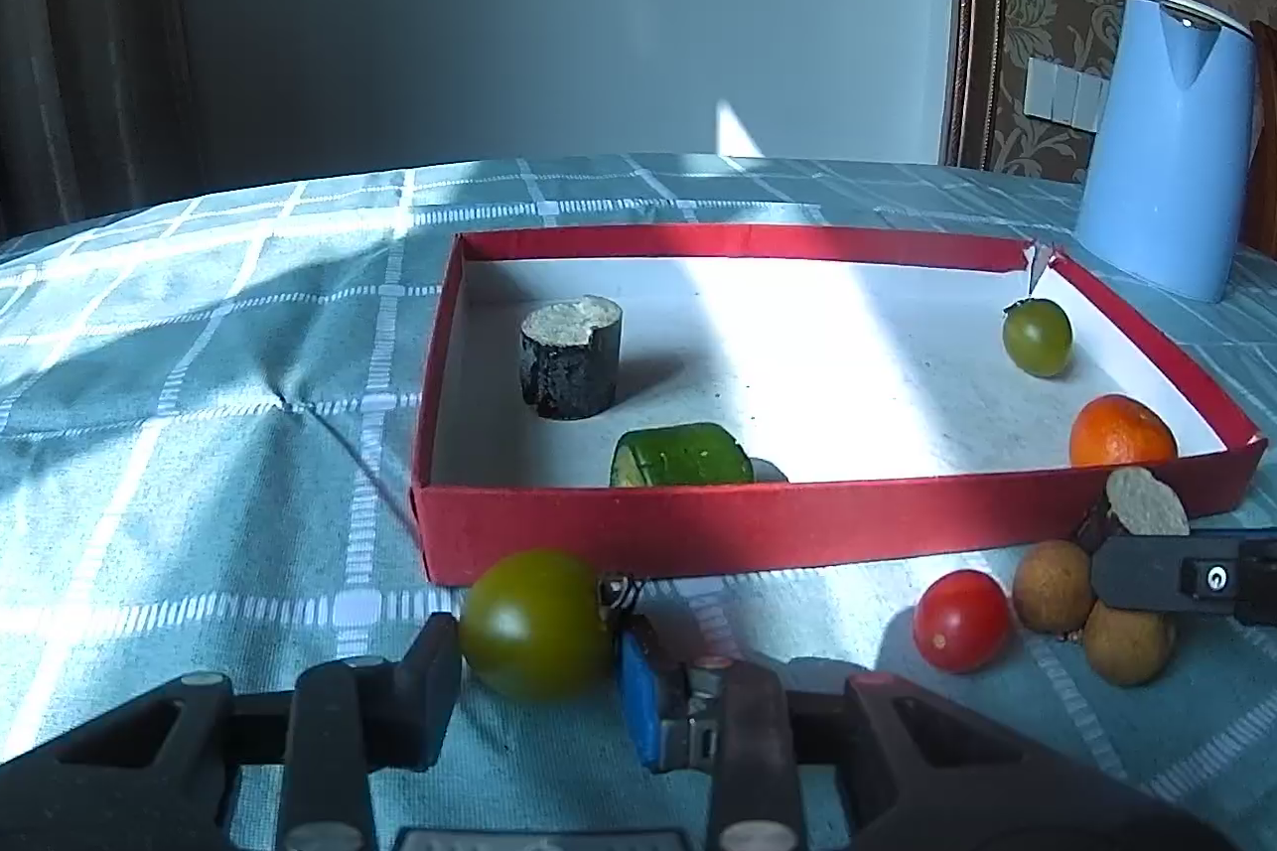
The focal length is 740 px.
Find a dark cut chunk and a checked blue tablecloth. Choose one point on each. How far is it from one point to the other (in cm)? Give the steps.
Dark cut chunk: at (571, 356), depth: about 24.0 cm
Checked blue tablecloth: at (116, 437), depth: about 25.2 cm
Gap in the image plane: about 17.5 cm
Depth gap = 25.2 - 24.0 = 1.2 cm
Total distance = sqrt(gap in the image plane^2 + depth gap^2) = sqrt(17.5^2 + 1.2^2) = 17.5 cm
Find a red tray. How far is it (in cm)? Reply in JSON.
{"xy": [762, 520], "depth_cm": 17.9}
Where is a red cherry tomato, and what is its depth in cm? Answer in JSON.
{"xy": [960, 620], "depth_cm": 15.4}
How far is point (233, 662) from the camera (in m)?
0.17
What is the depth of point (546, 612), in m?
0.14
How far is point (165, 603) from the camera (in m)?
0.18
